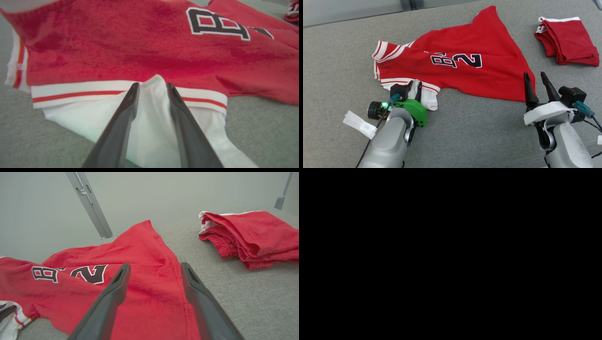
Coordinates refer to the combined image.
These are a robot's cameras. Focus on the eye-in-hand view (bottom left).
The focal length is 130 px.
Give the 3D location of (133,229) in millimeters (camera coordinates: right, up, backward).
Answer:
(-42, 68, -333)

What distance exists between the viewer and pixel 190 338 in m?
0.136

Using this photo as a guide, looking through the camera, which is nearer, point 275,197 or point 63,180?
point 63,180

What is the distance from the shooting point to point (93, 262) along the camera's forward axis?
0.274m

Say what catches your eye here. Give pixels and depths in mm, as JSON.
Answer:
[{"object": "red cloth", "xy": [145, 246], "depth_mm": 276}, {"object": "metal post", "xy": [89, 203], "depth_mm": 611}]

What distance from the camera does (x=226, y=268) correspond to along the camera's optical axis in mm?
197

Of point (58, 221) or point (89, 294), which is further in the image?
point (58, 221)

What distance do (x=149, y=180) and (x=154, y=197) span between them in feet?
0.255

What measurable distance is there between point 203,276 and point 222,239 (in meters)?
0.071

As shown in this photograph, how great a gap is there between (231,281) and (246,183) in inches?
25.95

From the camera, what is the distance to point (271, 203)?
0.648 m

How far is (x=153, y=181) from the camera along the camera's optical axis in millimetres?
567

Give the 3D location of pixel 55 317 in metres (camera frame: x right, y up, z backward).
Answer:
(-0.142, -0.093, -0.188)

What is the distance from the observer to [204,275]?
19.6cm

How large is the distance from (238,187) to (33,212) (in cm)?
102.4

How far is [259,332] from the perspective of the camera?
0.420 feet

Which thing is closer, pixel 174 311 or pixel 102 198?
pixel 174 311

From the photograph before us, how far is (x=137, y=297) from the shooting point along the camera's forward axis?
187 mm
